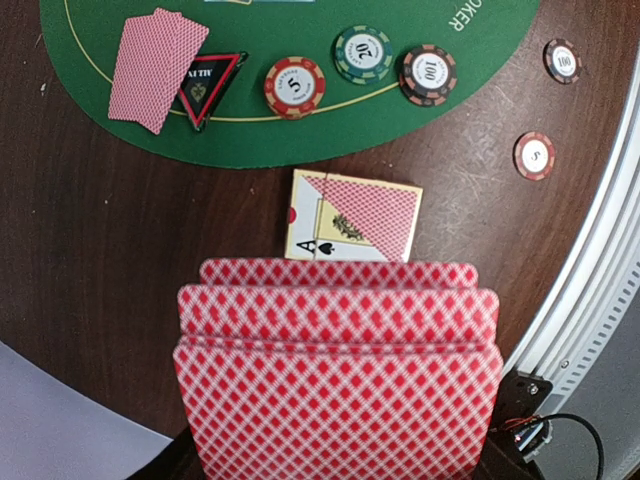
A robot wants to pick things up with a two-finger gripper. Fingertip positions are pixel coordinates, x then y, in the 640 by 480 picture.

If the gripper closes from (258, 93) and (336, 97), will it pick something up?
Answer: Yes

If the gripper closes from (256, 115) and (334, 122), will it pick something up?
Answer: No

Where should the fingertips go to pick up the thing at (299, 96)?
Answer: [[262, 119], [333, 64]]

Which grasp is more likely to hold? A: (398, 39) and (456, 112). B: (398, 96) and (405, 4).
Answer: A

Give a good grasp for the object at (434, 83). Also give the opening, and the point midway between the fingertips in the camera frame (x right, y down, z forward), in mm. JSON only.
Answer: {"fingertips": [[399, 41], [452, 114]], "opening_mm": 66, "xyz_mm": [71, -125, 215]}

